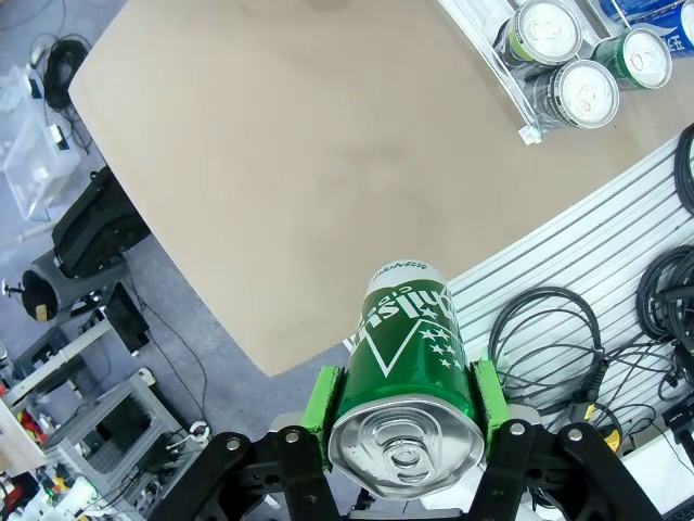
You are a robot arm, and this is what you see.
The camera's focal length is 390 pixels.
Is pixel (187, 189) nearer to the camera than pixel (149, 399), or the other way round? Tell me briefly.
Pixel (187, 189), by the look of it.

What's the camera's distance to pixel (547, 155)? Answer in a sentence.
Its depth is about 39.3 cm.

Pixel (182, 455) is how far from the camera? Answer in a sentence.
It's roughly 186.1 cm from the lens.

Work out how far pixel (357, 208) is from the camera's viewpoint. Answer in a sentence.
It's roughly 46.5 cm from the lens.

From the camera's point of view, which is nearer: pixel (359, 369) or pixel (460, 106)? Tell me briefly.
Pixel (359, 369), it seems.

